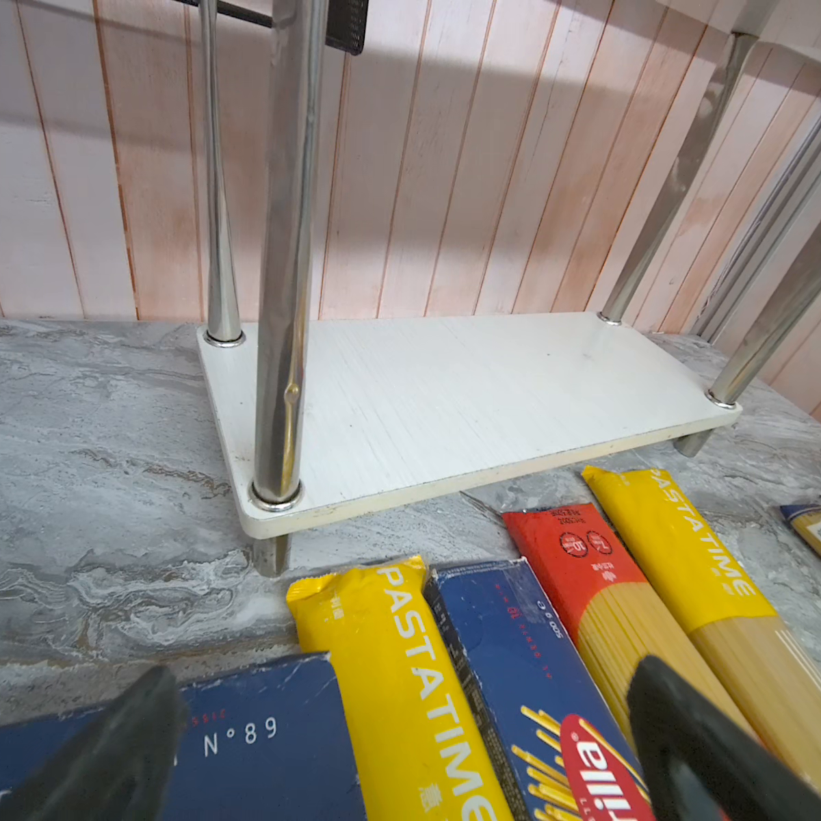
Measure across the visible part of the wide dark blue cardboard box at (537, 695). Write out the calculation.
Physical size ≈ 6.7 cm
Edge pixels: (476, 721), (589, 674)
Apparent size = √((589 − 476)² + (721 − 674)²) = 122 px
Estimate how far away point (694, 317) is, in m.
0.840
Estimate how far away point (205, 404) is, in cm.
40.2
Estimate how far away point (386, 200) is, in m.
0.530
